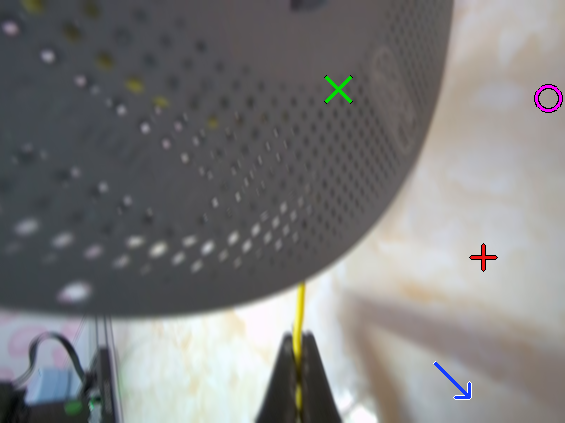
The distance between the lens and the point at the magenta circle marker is 8 centimetres.
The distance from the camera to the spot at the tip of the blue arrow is 7 centimetres.
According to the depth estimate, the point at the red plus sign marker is 8 centimetres from the camera.
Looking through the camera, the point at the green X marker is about 7 centimetres away.
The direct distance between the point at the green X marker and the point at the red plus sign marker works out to 8 centimetres.
